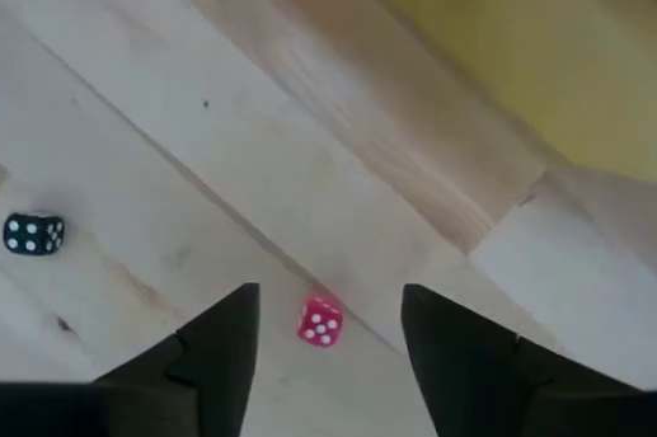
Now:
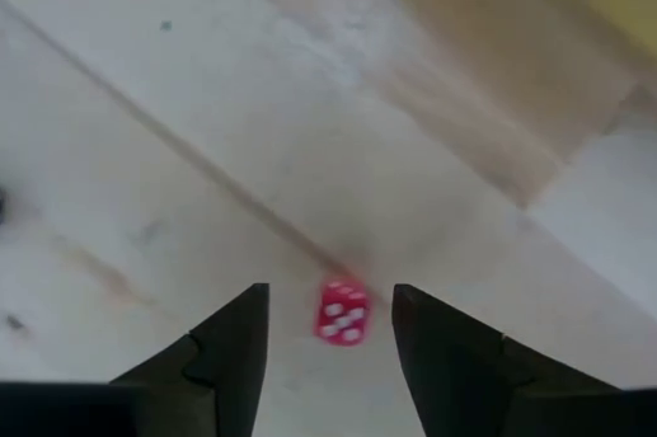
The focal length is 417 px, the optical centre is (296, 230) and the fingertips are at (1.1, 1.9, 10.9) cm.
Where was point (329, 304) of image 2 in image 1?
[311, 314]
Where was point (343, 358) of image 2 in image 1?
[323, 358]
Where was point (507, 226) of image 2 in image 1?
[453, 266]
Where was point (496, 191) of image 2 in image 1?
[445, 239]
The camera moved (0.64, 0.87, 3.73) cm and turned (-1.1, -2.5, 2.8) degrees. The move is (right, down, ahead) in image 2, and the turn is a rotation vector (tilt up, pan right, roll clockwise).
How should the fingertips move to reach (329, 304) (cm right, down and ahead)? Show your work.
Match in image 1: (311, 314)
Lens distortion: small
With the camera's turn undone = (311, 314) rotated by (1.1, 2.5, -2.8) degrees = (333, 305)
Shift in x = 333 - 329 = 4 px, too small to triangulate
Depth by eye ~ 12.2 cm
Right of the camera = (x - centre x) * depth / focal length = (329 - 296) * 12.2 / 417 = 1.0 cm
Down from the camera = (y - centre y) * depth / focal length = (304 - 230) * 12.2 / 417 = 2.2 cm
From the fingertips = (right, down, depth) - fingertips = (1.0, 2.2, 12.2) - (1.1, 1.9, 10.9) = (-0.1, 0.3, 1.3) cm
If I closed now, would that point be between the fingertips? maybe
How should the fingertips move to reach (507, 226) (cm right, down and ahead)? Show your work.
Match in image 1: (453, 266)
Lens distortion: small
With the camera's turn undone = (453, 266) rotated by (1.1, 2.5, -2.8) degrees = (475, 250)
Shift in x = 475 - 507 = -32 px
Pixels from centre = 475 - 296 = 179 px
Depth = (focal length * move right - pixels from centre * move ahead) / shift = (417 * 0.64 - 179 * 3.73) / (-32) = (266.88 - 667.67) / (-32) = -400.79 / (-32) = 12.5 cm
Right of the camera = (x - centre x) * depth / focal length = (507 - 296) * 12.5 / 417 = 6.3 cm
Down from the camera = (y - centre y) * depth / focal length = (226 - 230) * 12.5 / 417 = -0.1 cm
From the fingertips = (right, down, depth) - fingertips = (6.3, -0.1, 12.5) - (1.1, 1.9, 10.9) = (5.2, -2.0, 1.6) cm
If I closed now, would that point be between the fingertips? no
